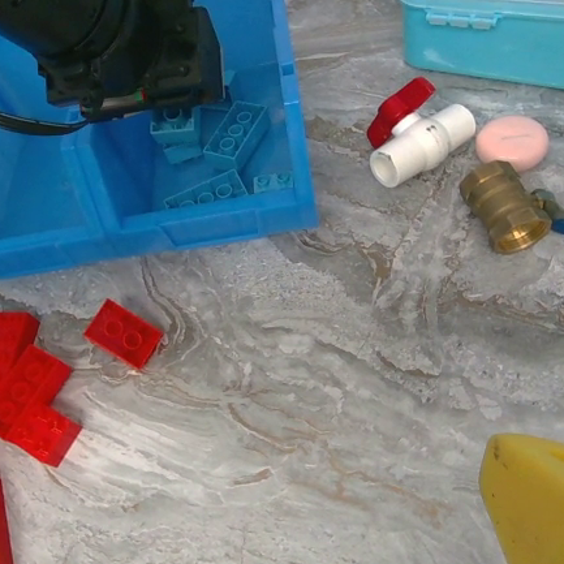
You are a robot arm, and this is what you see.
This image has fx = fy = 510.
- the red handle lateral position vs fingertips: Right by 12 centimetres
- distance from fingertips to the pink disc: 37 centimetres
- end effector tip to the brass fitting distance: 31 centimetres
- TCP to the red handle along tool axis: 34 centimetres
- Euclidean distance to the red legos from fingertips: 31 centimetres
